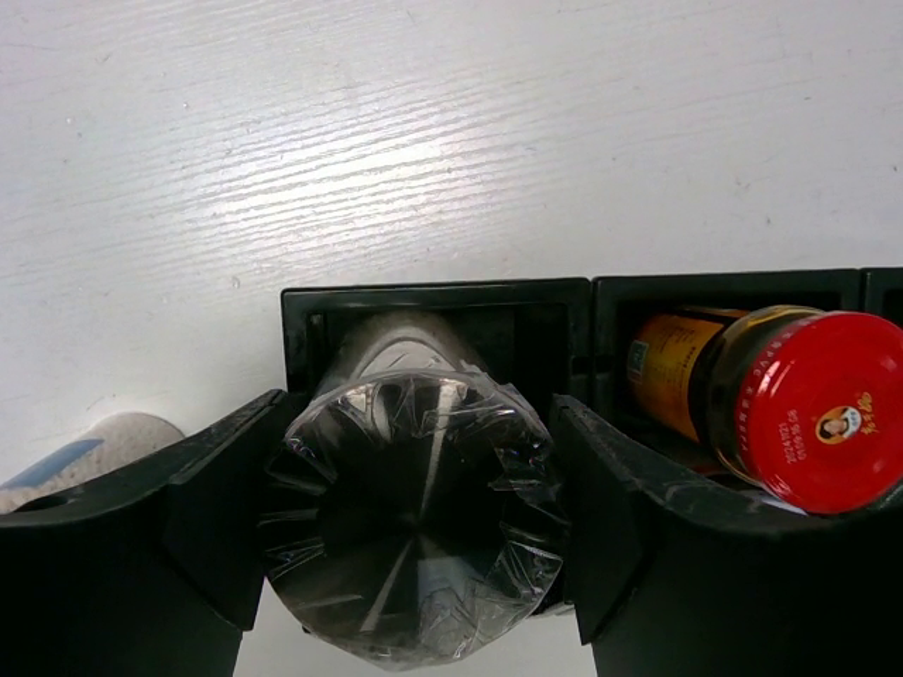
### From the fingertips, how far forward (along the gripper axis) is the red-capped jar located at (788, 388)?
0.6 in

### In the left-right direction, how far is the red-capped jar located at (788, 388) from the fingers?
right: 4.4 in

